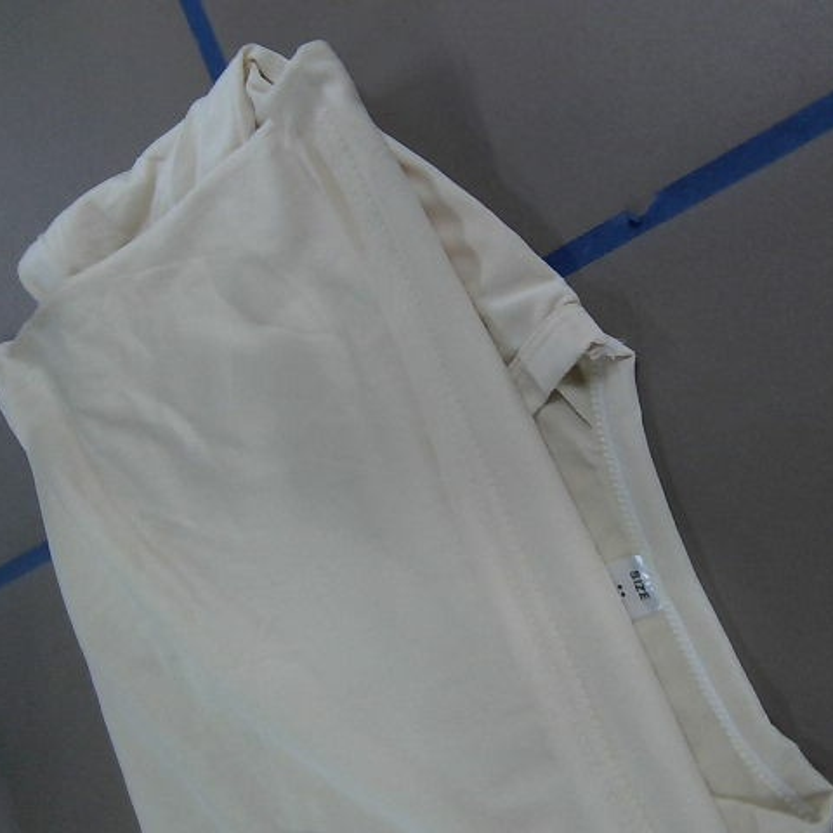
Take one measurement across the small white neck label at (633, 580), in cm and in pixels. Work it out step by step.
True span ≈ 1.9 cm
Endpoints: (623, 560), (649, 613)
Span in pixels = √((649 − 623)² + (613 − 560)²) = 59 px
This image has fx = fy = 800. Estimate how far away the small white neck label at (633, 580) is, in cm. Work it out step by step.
Depth = focal length × true span / span in pixels = 800 × 1.9 / 59 = 25.8 cm
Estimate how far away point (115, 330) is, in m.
0.343
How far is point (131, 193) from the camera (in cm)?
34.1
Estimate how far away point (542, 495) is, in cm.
27.6
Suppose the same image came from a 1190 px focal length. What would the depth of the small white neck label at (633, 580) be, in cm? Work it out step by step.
Depth = focal length × true span / span in pixels = 1190 × 1.9 / 59 = 38.3 cm
